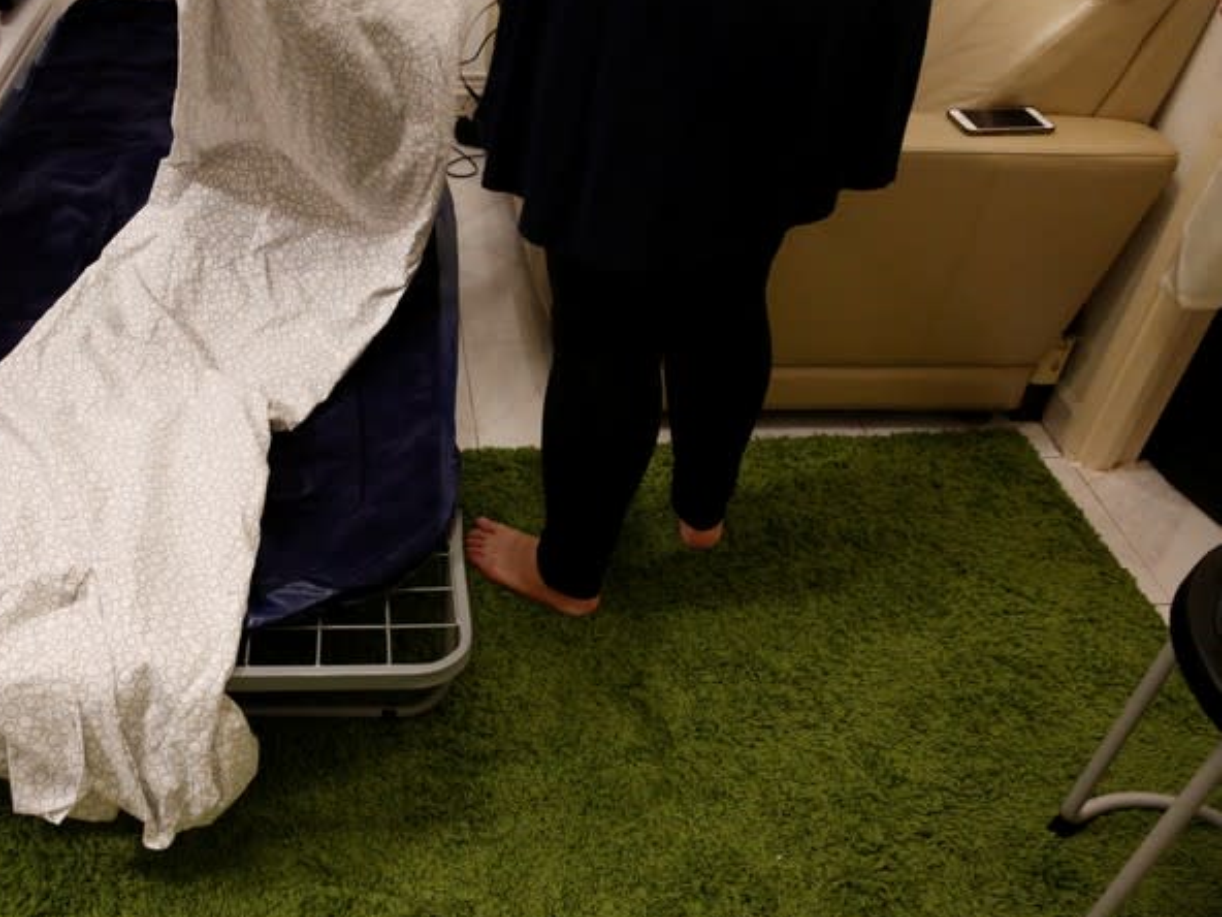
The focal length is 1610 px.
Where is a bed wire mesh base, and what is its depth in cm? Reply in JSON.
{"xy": [269, 663], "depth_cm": 183.9}
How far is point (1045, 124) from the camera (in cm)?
200.8
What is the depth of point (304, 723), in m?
1.84
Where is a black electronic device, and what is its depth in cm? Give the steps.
Pixel: (1000, 120)
Opposite edges: (948, 116), (1055, 127)
Apparent span = √((1055 − 948)² + (127 − 116)²) = 108 px
Actual span ≈ 13.5 cm
Depth = focal length × actual span ÷ apparent span = 1610 × 13.5 ÷ 108 = 201.2 cm
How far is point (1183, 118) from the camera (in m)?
2.02
